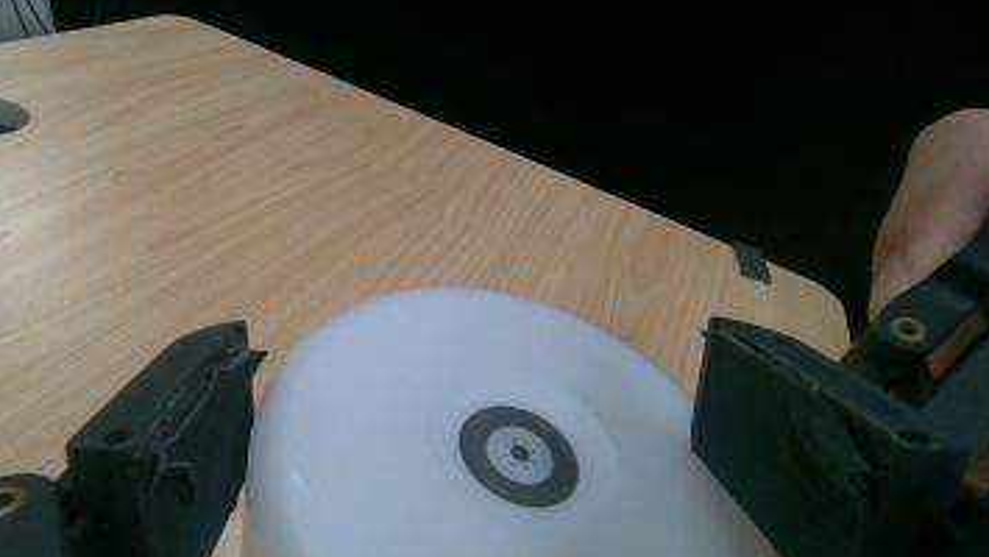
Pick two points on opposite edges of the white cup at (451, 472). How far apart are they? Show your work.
Real size ≈ 6.6 cm
Endpoints: (249, 472), (706, 472)
Apparent size = 706 − 249 = 457 px
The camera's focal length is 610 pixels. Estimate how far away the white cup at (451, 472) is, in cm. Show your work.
Distance from the camera = focal length × real size / apparent size = 610 × 6.6 / 457 = 8.8 cm
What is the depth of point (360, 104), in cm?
48.1
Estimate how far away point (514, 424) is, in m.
0.090
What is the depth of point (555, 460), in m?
0.086
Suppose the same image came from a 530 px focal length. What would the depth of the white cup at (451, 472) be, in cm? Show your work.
Distance from the camera = focal length × real size / apparent size = 530 × 6.6 / 457 = 7.7 cm
